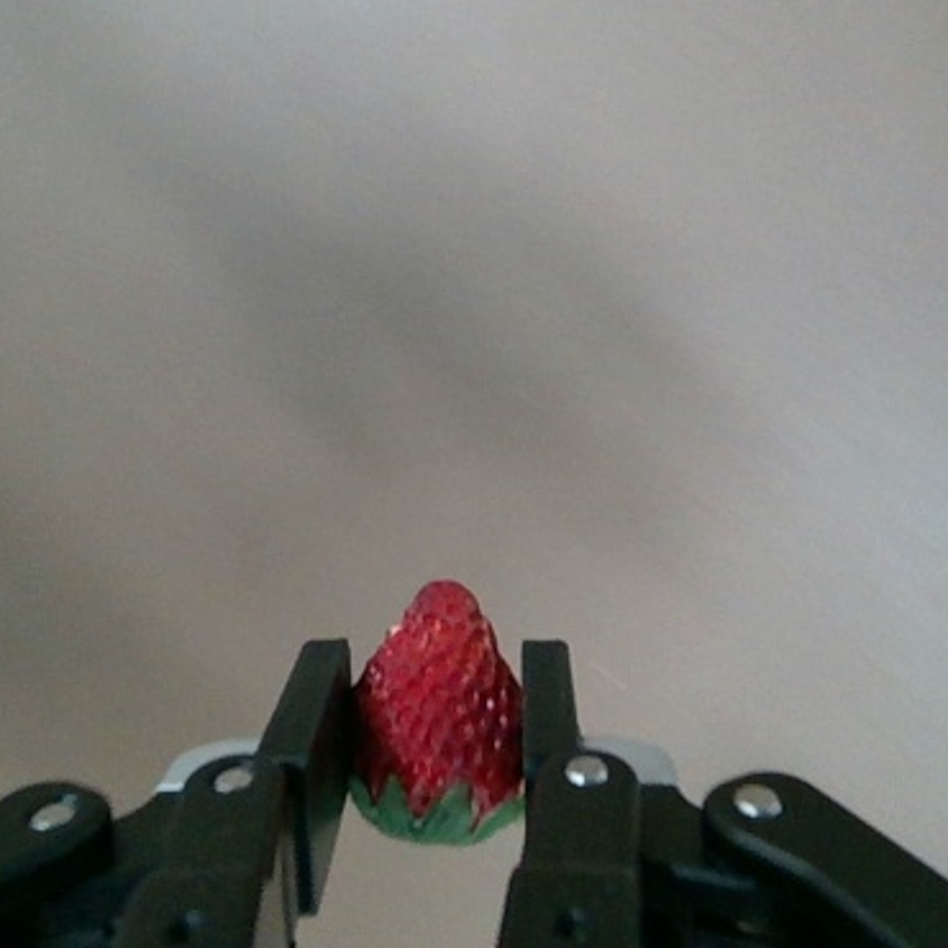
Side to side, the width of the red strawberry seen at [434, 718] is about 2.4 centimetres.
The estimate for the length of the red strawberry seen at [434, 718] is 3.8 centimetres.
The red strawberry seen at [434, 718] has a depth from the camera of 13.9 centimetres.
